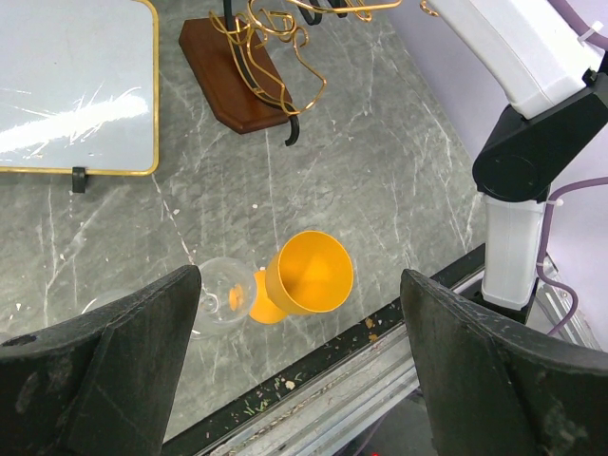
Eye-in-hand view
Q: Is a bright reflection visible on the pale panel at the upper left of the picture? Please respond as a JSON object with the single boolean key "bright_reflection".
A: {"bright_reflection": true}
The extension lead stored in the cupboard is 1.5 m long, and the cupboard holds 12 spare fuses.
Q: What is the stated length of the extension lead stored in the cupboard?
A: 1.5 m
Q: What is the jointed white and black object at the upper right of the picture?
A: A robot arm
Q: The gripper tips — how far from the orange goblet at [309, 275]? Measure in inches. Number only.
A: 12.1
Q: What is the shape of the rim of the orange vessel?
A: Round
